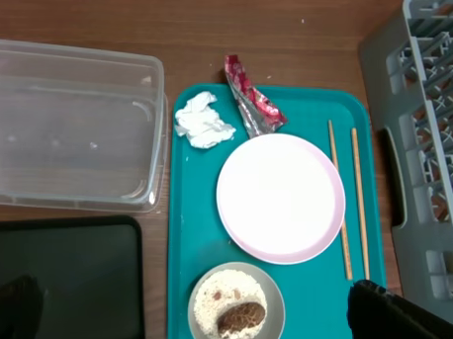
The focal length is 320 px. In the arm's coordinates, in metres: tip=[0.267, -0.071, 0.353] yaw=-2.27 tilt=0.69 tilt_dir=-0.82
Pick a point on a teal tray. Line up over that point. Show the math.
Teal tray: pixel (186, 258)
Where the gripper would land: (169, 262)
Error right in the image ≈ 0.023 m
Error up in the image ≈ 0.005 m
Image right, in the arm's axes = (cos(yaw), sin(yaw)) = (cos(-2.27), sin(-2.27)) = (-0.644, -0.765)
Image up, in the arm's axes = (-sin(yaw), cos(yaw)) = (0.765, -0.644)
Move = error right · image right + error up · image up = 0.023 · (-0.644, -0.765) + 0.005 · (0.765, -0.644) = (-0.011, -0.021) m
Target = tip + move = (0.267, -0.071) + (-0.011, -0.021) = (0.256, -0.092) m
Distance to move = √((-0.011)² + (-0.021)²) = 0.024 m
Lined up already (within 0.02 m)? 0.024 ≥ 0.02, so no
